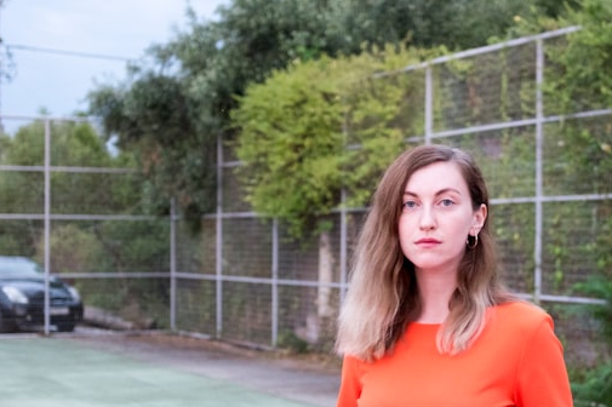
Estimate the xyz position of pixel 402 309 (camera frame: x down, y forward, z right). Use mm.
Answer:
(230, 2618, 210)

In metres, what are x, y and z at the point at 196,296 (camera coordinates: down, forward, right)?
(1.66, 21.89, -1.95)

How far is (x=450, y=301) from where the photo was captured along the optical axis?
2.57m

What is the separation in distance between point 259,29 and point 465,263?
56.6 ft

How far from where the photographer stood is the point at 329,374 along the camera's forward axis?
16.0 meters

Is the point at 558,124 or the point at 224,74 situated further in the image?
the point at 224,74

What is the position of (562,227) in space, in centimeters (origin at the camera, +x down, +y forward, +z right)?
(24, 1233, 264)

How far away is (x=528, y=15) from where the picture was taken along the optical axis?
25.9 metres

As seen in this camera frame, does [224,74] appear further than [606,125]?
Yes

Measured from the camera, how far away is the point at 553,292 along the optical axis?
12.5 meters

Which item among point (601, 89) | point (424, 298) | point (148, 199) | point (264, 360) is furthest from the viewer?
point (148, 199)

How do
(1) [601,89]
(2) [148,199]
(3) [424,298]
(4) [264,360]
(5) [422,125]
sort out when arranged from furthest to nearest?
1. (2) [148,199]
2. (4) [264,360]
3. (5) [422,125]
4. (1) [601,89]
5. (3) [424,298]

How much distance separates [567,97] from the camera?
12.1m

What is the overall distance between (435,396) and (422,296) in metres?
0.27

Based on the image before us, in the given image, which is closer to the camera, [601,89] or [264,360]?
[601,89]

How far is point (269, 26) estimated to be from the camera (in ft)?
64.5

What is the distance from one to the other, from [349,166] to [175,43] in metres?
5.34

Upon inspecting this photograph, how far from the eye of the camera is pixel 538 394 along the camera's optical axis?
2.42 m

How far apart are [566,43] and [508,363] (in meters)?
10.3

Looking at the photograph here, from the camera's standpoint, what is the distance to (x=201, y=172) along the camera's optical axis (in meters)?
20.9

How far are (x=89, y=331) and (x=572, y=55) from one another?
521 inches

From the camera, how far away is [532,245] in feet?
42.1

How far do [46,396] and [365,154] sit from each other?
5.24 meters
